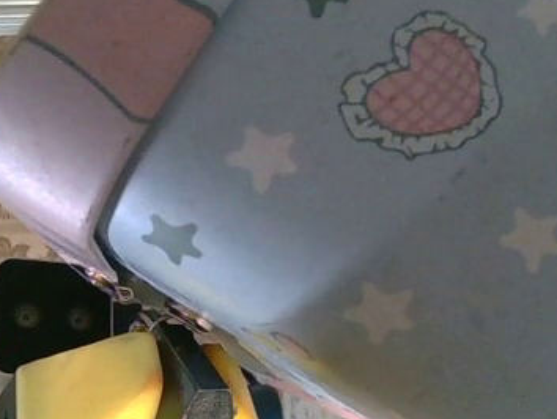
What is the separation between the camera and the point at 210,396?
0.375 feet

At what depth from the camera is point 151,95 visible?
0.069 meters

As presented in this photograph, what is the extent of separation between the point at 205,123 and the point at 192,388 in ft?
0.207

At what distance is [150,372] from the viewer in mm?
121

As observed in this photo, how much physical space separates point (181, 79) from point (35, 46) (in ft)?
0.055

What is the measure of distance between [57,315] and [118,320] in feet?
0.072

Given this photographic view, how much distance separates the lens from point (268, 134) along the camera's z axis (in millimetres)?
70

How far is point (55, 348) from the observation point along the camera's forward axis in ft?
0.663

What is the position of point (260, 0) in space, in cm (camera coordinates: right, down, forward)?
(-0.2, -2.3, 7.1)

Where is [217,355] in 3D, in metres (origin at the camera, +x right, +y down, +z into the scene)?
(-0.013, 0.032, 0.133)

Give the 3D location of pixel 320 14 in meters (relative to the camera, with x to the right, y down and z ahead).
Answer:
(0.005, -0.022, 0.072)

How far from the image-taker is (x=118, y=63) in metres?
0.069

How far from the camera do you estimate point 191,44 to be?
0.070 metres

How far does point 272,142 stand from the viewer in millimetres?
70

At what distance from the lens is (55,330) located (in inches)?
8.05
